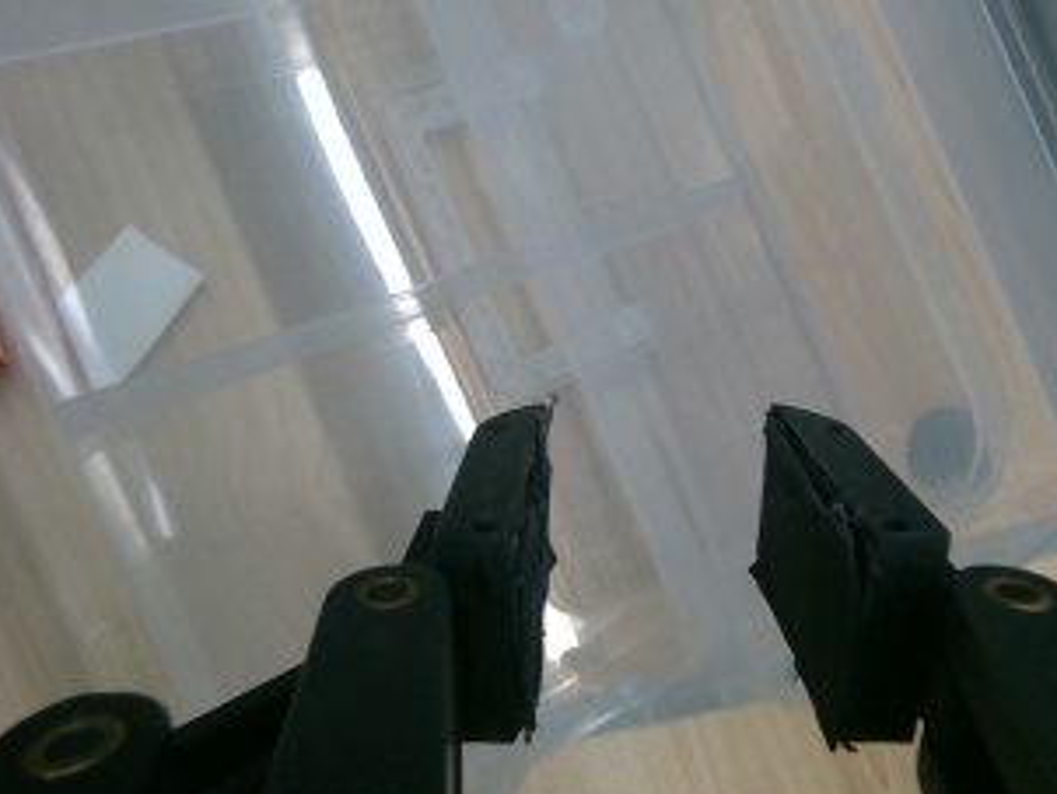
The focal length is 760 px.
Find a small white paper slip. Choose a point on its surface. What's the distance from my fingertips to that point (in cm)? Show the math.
Where the fingertips would meet: pixel (653, 477), depth ≈ 11.2 cm
Small white paper slip: pixel (124, 302), depth ≈ 25.9 cm
Forward = object depth - fingertip depth = 25.9 - 11.2 = 14.7 cm
Right of the fingertips ≈ -16.9 cm
Down from the fingertips ≈ -4.9 cm
Total distance = √(forward² + right² + down²) = √(14.7² + (-16.9)² + (-4.9)²) = 22.9 cm
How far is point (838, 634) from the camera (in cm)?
8.1
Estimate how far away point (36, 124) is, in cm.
25.8
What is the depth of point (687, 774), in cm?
30.1
